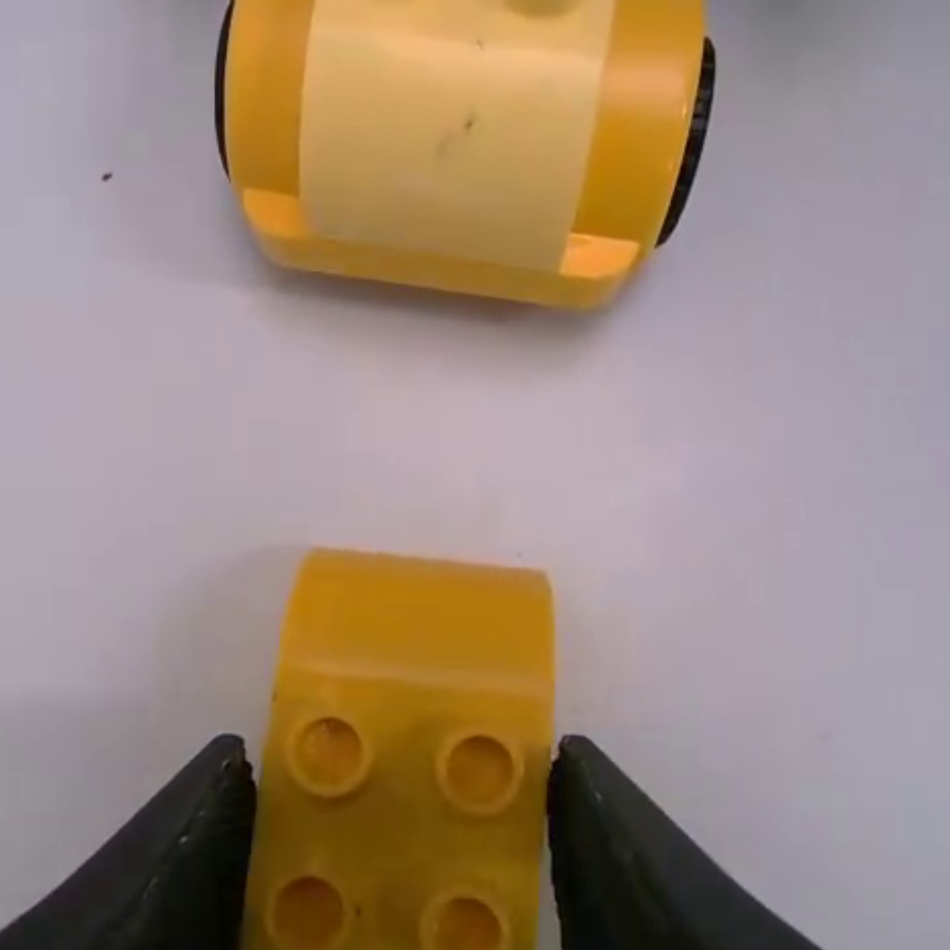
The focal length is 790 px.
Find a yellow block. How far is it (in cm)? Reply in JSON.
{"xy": [398, 859], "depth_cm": 8.4}
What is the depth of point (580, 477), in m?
0.112
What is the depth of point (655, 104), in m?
0.089
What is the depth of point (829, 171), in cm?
11.9
